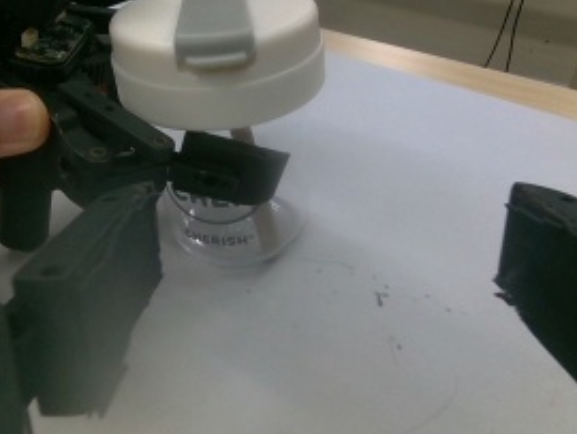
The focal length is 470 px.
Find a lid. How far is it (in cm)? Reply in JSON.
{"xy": [216, 50], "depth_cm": 14.9}
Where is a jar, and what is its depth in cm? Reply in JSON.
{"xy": [225, 217], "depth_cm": 20.0}
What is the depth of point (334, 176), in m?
0.283
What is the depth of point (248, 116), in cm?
16.0
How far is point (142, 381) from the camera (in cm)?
17.8
